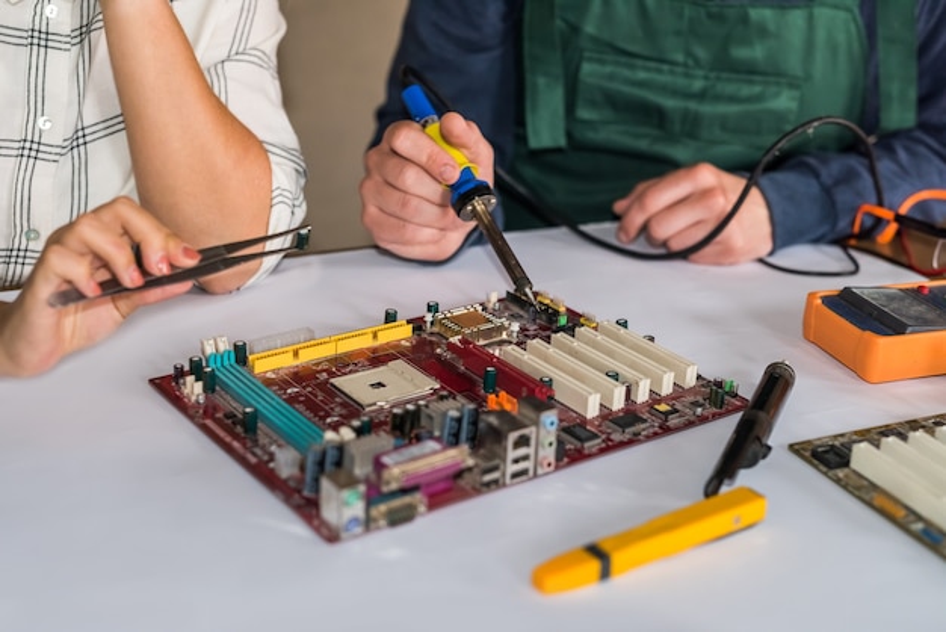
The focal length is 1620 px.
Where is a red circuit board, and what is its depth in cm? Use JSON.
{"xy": [449, 381], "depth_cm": 102.1}
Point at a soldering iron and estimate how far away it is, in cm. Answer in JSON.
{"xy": [469, 189], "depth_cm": 118.6}
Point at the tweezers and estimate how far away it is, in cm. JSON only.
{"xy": [197, 271], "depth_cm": 101.4}
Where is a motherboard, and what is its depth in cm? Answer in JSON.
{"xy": [435, 405], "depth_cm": 95.9}
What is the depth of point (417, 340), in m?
1.08
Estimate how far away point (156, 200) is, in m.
1.21
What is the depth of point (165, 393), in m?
1.02
